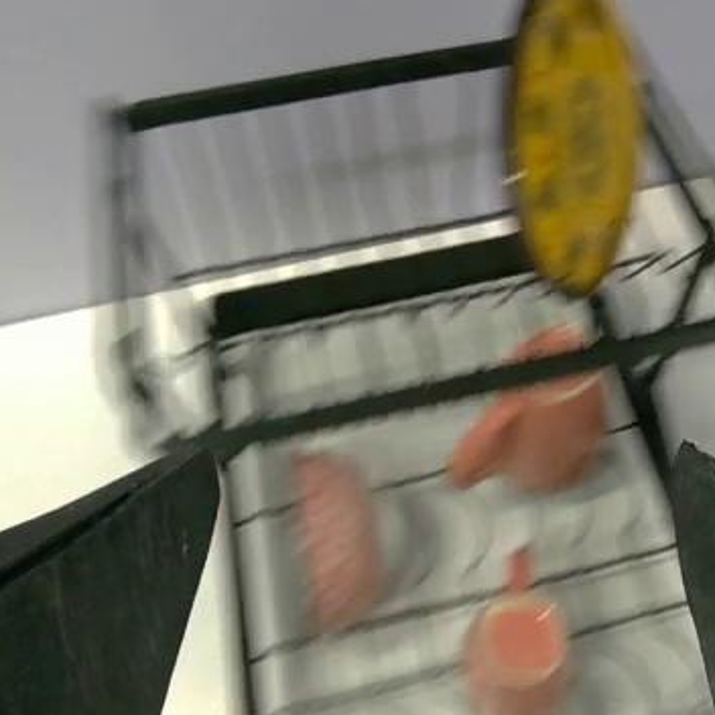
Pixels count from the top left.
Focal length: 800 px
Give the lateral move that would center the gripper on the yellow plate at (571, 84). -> 51 millimeters right
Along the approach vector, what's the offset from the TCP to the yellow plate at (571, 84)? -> 255 millimeters
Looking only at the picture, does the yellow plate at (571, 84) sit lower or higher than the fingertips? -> higher
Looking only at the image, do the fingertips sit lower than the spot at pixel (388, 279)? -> yes
